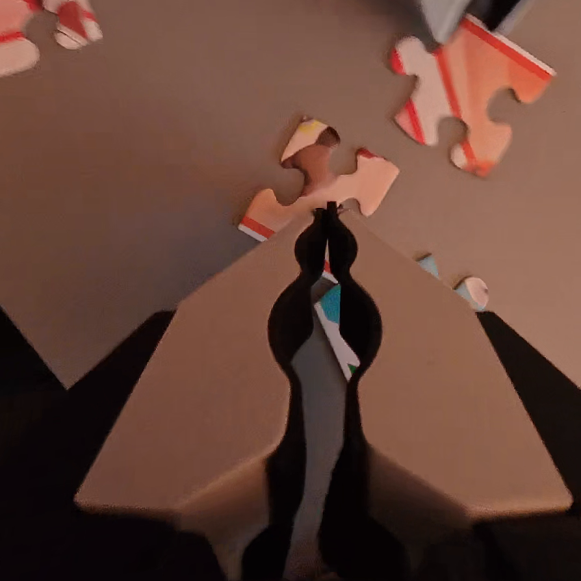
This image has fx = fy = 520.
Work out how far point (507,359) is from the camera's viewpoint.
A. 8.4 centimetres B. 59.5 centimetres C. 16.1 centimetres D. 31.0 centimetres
A
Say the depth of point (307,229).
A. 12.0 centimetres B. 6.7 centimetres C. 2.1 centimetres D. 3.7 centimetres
A
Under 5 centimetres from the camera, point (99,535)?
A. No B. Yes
A
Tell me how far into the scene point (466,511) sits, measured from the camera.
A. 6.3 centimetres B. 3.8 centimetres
A
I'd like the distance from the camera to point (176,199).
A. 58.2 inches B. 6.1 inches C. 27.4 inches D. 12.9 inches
B
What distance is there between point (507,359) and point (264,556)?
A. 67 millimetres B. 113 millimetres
B
